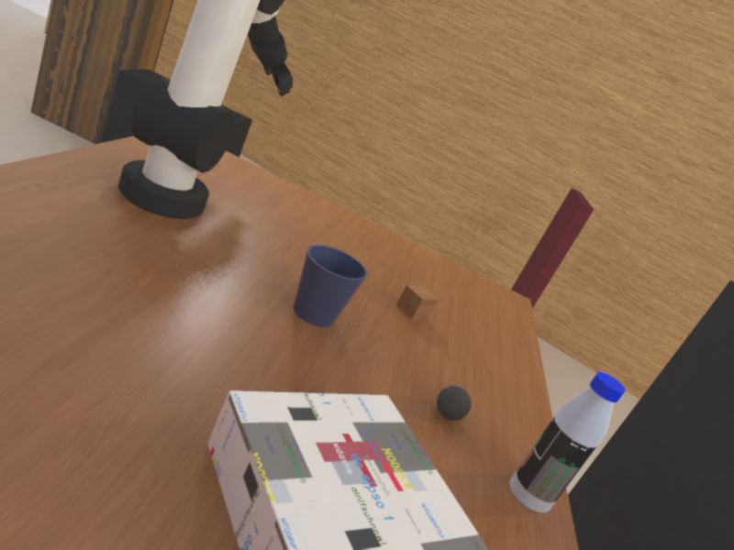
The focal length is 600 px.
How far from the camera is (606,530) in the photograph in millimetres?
1142

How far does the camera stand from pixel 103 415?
48.7 centimetres

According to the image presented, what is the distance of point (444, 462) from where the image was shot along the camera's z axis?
62.3 cm

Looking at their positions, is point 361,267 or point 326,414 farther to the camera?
point 361,267

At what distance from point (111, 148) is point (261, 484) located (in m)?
0.750

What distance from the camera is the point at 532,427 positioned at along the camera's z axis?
0.763 metres

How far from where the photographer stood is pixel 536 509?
0.615 m

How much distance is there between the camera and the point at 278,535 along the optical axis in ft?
1.276

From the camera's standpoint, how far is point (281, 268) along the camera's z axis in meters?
0.860

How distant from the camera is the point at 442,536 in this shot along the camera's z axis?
0.442 m

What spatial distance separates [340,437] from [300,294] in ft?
0.945

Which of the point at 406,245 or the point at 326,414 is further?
the point at 406,245

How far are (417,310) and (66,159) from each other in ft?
1.843

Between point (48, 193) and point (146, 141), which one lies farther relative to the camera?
point (146, 141)

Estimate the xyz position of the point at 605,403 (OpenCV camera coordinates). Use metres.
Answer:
(0.228, 0.123, 0.573)

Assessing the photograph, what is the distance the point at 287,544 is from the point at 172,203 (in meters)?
0.576

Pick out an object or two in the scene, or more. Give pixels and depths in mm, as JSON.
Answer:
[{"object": "bottle", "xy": [566, 444], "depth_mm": 585}, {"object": "cube", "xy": [417, 302], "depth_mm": 885}, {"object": "cup", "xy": [326, 286], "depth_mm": 725}, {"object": "ball", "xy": [453, 402], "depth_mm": 676}]

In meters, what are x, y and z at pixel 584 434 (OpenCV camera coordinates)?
(0.210, 0.154, 0.576)
